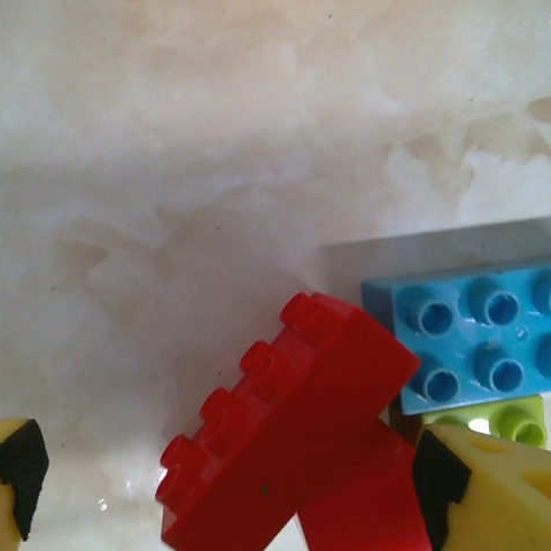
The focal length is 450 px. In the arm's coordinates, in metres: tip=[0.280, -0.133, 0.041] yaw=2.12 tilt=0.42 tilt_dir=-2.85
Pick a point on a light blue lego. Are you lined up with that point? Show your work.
Light blue lego: pixel (505, 332)
Going straight down, the gripper lands at: (228, 444)
Error right in the picture: about 0.069 m
Error up in the picture: about 0.021 m
Picture right, in the arm's axes = (cos(yaw), sin(yaw)) = (cos(2.12), sin(2.12)) = (-0.522, 0.853)
Picture up, in the arm's axes = (-sin(yaw), cos(yaw)) = (-0.853, -0.522)
Move = error right * picture right + error up * picture up = 0.069 * (-0.522, 0.853) + 0.021 * (-0.853, -0.522) = (-0.054, 0.048) m
New position = tip + move = (0.280, -0.133) + (-0.054, 0.048) = (0.226, -0.085) m
Distance to move = sqrt((-0.054)^2 + 0.048^2) = 0.072 m
Lined up (within 0.02 m)? 0.072 >= 0.02, so no
